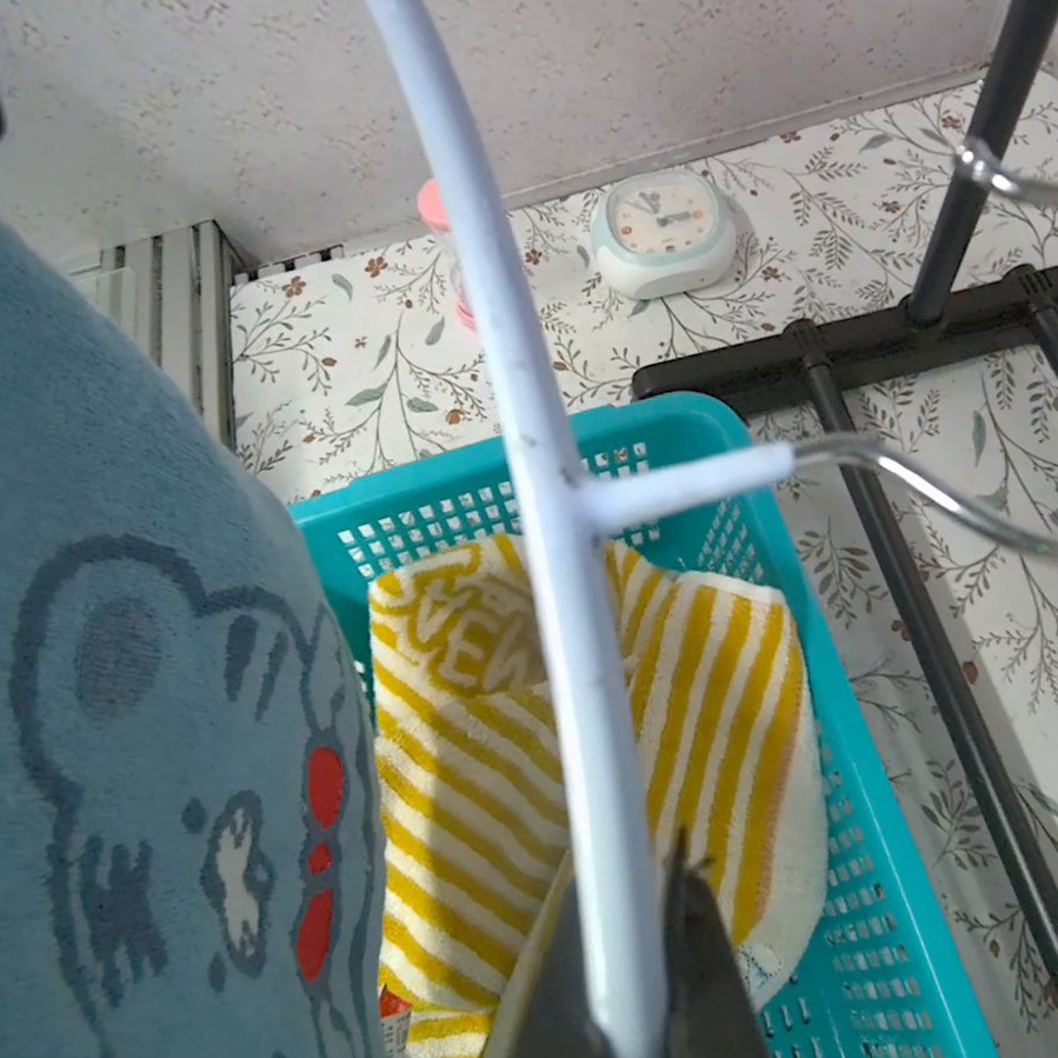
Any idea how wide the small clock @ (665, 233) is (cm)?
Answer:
About 10.6cm.
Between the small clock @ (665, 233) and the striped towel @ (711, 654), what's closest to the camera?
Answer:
The striped towel is in front.
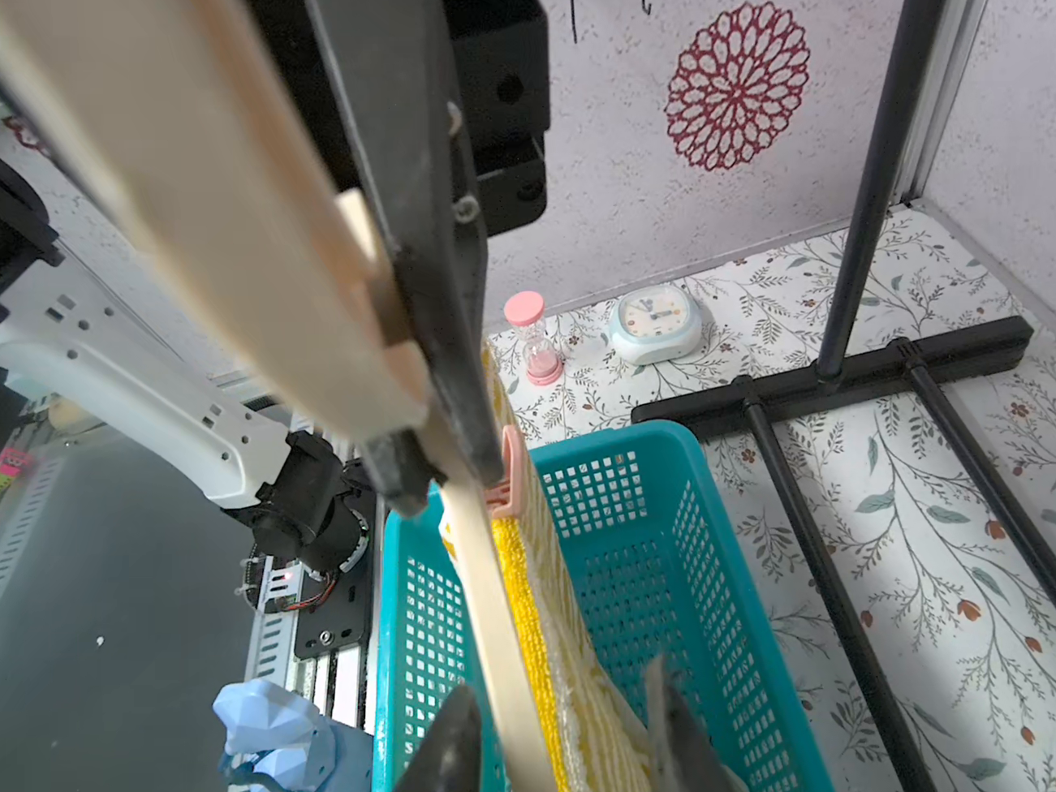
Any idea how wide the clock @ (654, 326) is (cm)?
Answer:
About 10.8cm.
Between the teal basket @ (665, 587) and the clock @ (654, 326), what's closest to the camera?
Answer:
The teal basket is in front.
